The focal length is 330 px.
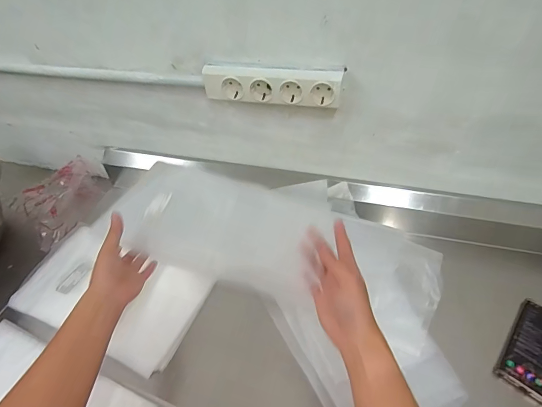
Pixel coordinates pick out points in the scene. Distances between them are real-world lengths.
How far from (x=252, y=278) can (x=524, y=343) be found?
47.7cm

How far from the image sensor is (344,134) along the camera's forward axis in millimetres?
655

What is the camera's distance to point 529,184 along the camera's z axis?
2.073ft

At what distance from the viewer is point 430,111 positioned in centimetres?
57.8

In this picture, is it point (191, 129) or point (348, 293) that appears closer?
point (348, 293)

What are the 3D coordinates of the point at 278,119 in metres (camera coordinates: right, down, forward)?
(0.015, -0.166, 0.660)

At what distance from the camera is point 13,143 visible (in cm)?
96.4

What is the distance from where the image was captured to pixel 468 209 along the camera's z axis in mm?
695

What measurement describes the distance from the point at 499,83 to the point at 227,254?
0.537 meters

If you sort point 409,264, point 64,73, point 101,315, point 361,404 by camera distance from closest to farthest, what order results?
1. point 361,404
2. point 101,315
3. point 409,264
4. point 64,73

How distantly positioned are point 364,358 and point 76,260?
23.94 inches

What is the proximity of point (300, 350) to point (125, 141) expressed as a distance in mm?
641

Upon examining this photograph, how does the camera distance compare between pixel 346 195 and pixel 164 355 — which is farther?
pixel 346 195

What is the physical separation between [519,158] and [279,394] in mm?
585

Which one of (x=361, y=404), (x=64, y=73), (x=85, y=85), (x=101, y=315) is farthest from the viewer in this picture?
(x=85, y=85)

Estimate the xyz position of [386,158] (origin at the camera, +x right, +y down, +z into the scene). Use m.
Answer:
(0.230, -0.090, 0.668)

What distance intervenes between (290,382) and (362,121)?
0.474 metres

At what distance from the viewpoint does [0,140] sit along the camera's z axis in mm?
962

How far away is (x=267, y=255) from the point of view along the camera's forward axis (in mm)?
639

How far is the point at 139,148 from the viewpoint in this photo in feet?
2.671

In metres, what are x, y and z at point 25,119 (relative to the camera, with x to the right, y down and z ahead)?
(-0.654, -0.225, 0.890)

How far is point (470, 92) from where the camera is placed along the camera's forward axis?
54.3 centimetres

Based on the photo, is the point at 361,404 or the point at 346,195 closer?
the point at 361,404
